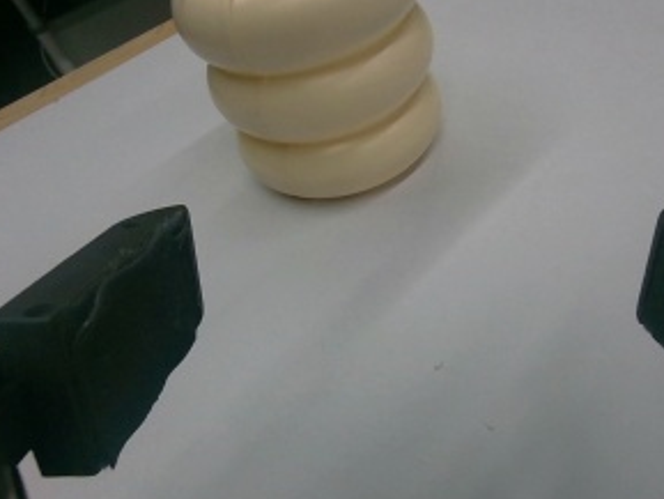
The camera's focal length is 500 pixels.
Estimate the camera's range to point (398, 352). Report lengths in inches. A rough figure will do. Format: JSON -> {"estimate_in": 7}
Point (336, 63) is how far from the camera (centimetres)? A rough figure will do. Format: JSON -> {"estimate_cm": 19}
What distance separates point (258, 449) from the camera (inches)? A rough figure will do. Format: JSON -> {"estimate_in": 7}
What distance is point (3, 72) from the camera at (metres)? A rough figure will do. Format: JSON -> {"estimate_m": 1.61}
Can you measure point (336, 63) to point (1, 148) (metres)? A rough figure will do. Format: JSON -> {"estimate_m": 0.29}
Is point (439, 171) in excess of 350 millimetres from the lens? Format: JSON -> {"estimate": false}
